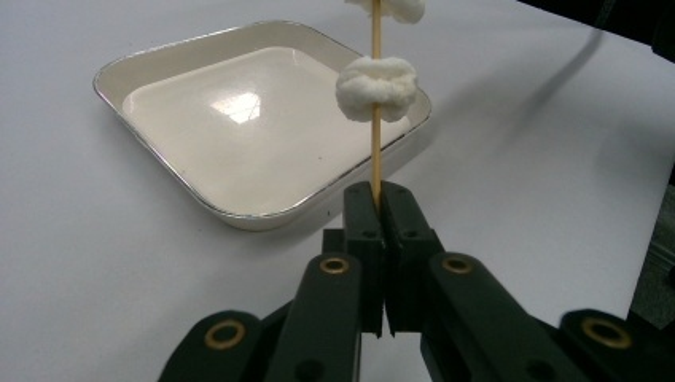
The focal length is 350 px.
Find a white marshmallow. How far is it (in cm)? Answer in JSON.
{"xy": [376, 81], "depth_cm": 8.4}
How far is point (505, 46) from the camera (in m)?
0.330
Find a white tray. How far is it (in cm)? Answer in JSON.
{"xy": [222, 97], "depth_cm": 21.4}
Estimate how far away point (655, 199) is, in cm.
20.1
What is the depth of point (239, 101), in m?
0.214
